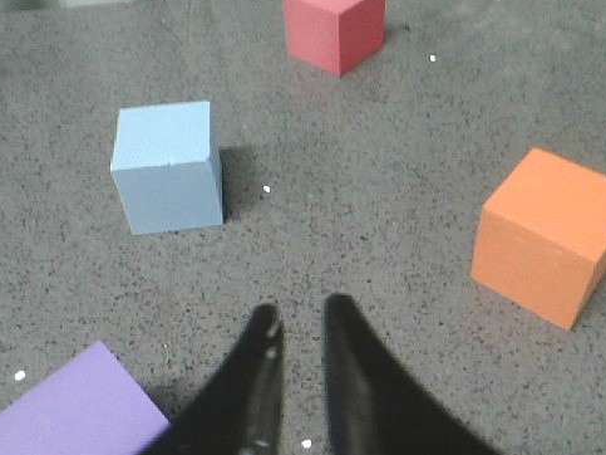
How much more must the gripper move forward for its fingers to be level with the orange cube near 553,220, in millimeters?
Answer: The gripper's remaining advance to be level with the orange cube near 553,220 is 189 mm.
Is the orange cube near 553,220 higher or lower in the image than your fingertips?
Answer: The orange cube near 553,220 is higher in the image.
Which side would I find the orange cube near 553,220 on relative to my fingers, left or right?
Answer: For alignment with the orange cube near 553,220, the direction of travel is right.
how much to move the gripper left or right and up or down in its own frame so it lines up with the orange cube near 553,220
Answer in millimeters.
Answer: Aligning the claw with the orange cube near 553,220 in the gripper frame takes 125 mm to the right and 60 mm down.
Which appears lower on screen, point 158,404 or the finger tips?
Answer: Point 158,404 is lower in the 2D image.
